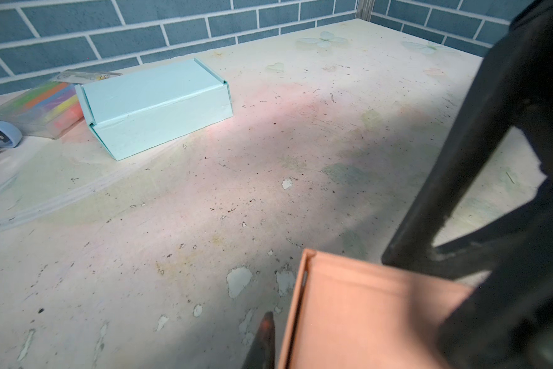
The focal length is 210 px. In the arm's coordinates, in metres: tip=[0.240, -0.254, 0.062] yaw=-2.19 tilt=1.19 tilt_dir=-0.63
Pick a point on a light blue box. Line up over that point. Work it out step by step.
Light blue box: at (155, 104)
Spot straight below the gripper: (283, 345)
Offset right in the image ≈ -0.145 m
Offset up in the image ≈ 0.207 m
Image right, in the arm's axes = (cos(yaw), sin(yaw)) = (cos(-2.19), sin(-2.19)) = (-0.580, -0.814)
Image up, in the arm's axes = (-sin(yaw), cos(yaw)) = (0.814, -0.580)
Move = offset right × image right + offset up × image up = -0.145 × (-0.580, -0.814) + 0.207 × (0.814, -0.580) = (0.253, -0.002) m
New position = tip + move = (0.240, -0.254) + (0.253, -0.002) = (0.493, -0.256) m
Distance to move = √(0.253² + (-0.002)²) = 0.253 m
Lined up to begin with (within 0.02 m)? 0.253 ≥ 0.02, so no
